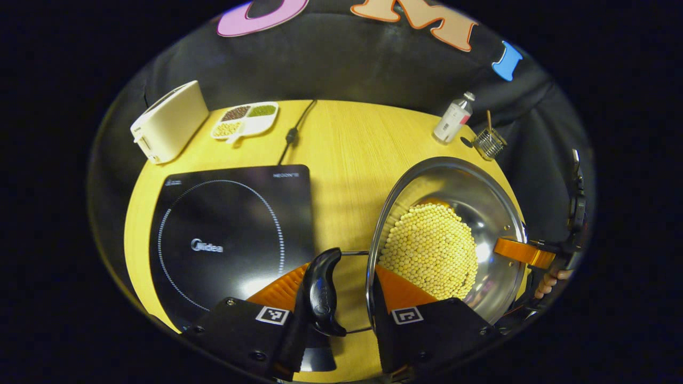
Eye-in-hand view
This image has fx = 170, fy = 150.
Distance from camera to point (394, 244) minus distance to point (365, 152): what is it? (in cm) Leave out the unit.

-15

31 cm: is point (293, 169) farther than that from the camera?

no

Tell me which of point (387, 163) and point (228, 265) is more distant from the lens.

point (387, 163)

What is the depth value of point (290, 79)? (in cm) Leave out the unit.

35

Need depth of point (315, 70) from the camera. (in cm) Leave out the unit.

33

